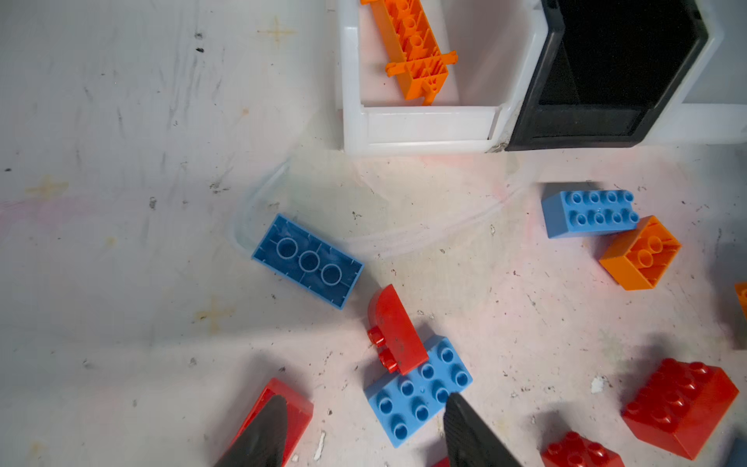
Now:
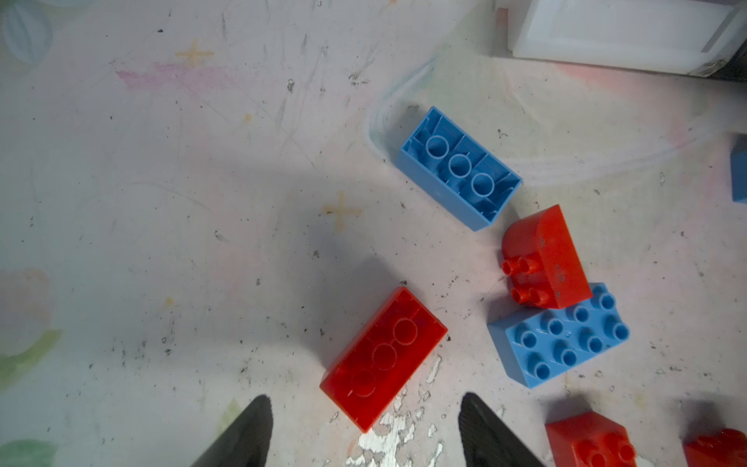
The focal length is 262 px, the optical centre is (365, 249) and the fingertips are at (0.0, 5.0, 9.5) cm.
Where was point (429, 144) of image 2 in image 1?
[280, 247]
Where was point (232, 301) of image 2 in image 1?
[107, 429]
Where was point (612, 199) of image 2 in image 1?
[455, 255]
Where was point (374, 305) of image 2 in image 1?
[254, 398]
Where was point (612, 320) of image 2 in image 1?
[457, 368]
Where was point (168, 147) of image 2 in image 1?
[24, 285]
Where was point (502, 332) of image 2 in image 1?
[369, 399]
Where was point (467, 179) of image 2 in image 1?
[317, 272]
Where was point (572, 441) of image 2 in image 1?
out of view
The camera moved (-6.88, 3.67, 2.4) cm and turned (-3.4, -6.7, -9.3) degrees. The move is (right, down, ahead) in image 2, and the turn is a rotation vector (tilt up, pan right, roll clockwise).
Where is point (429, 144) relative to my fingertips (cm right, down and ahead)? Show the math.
Same point in image 1: (280, 247)
Lens distortion: small
With the camera's turn undone = (280, 247) rotated by (3.4, 6.7, 9.3) degrees = (315, 221)
Parallax in x = 315 - 429 = -114 px
Pixels from centre = 315 - 365 = -50 px
Depth = (focal length * move right - pixels from centre * move ahead) / parallax = (262 * (-6.88) - (-50) * 2.4) / (-114) = (-1802.56 - (-120)) / (-114) = -1682.56 / (-114) = 14.8 cm
Right of the camera ≈ 3.6 cm
Down from the camera ≈ -5.5 cm
Offset = (right, down, depth) - fingertips = (3.6, -5.5, 14.8) - (0.0, 5.0, 9.5) = (3.6, -10.5, 5.3) cm
Between the fingers? no
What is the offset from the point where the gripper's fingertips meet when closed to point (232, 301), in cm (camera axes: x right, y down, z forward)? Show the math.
Same point in image 1: (107, 429)
Lens distortion: small
With the camera's turn undone = (107, 429) rotated by (3.4, 6.7, 9.3) degrees = (148, 355)
Parallax in x = 148 - 232 = -84 px
Pixels from centre = 148 - 365 = -217 px
Depth = (focal length * move right - pixels from centre * move ahead) / parallax = (262 * (-6.88) - (-217) * 2.4) / (-84) = (-1802.56 - (-520.8)) / (-84) = -1281.76 / (-84) = 15.3 cm
Right of the camera ≈ -7.8 cm
Down from the camera ≈ 2.8 cm
Offset = (right, down, depth) - fingertips = (-7.8, 2.8, 15.3) - (0.0, 5.0, 9.5) = (-7.8, -2.2, 5.8) cm
Between the fingers? no
